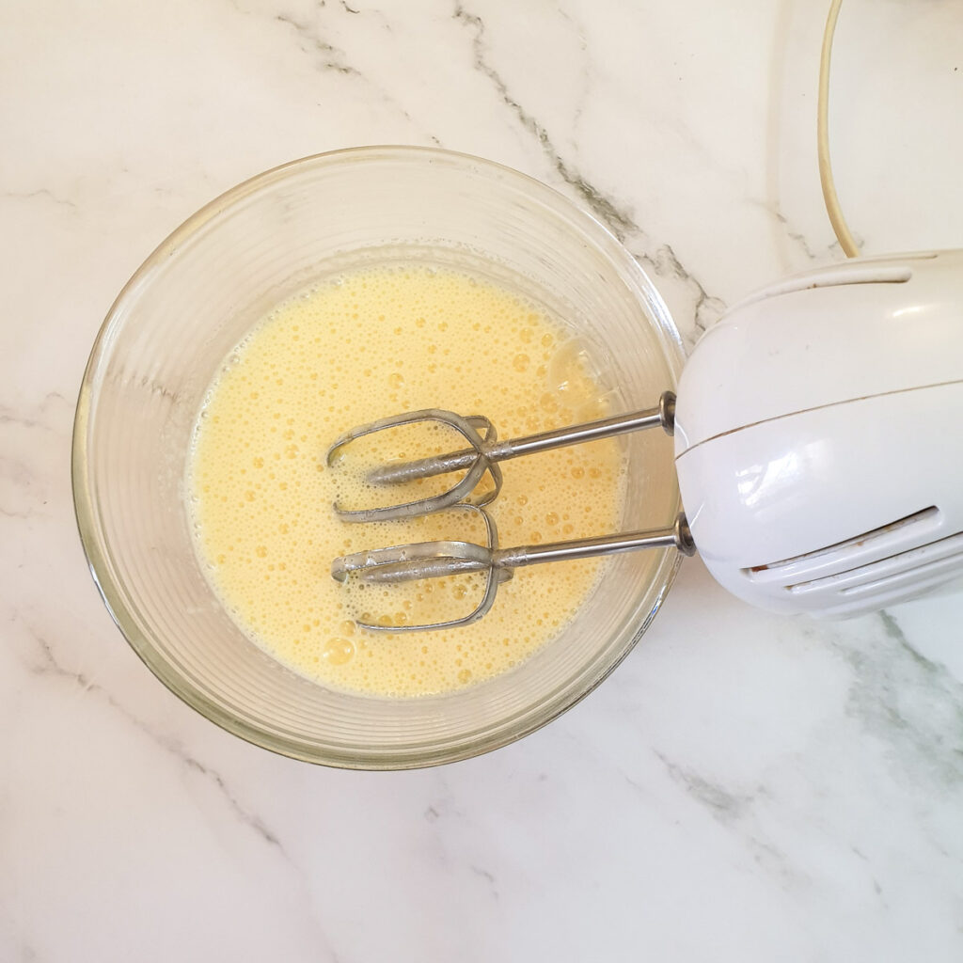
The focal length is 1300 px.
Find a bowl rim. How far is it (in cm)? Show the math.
Location: (89, 511)
Endpoints: (253, 741), (407, 145)
Size in pixels = √((407 - 253)² + (741 - 145)²) = 616 px
True size ≈ 21.4 cm
Depth = focal length · true size / size in pixels = 1300 · 21.4 / 616 = 45.2 cm
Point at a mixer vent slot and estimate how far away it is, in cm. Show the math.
Location: (852, 545)
Endpoints: (747, 574), (939, 513)
Size in pixels = √((939 - 747)² + (574 - 513)²) = 201 px
True size ≈ 5.7 cm
Depth = focal length · true size / size in pixels = 1300 · 5.7 / 201 = 36.9 cm
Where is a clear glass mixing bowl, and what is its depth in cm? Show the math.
Location: (228, 307)
Endpoints: (223, 725), (473, 157)
Size in pixels = √((473 - 223)² + (725 - 157)²) = 621 px
True size ≈ 22.8 cm
Depth = focal length · true size / size in pixels = 1300 · 22.8 / 621 = 47.7 cm
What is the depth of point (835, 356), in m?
0.361
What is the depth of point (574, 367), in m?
0.496
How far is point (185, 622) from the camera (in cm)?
47.4
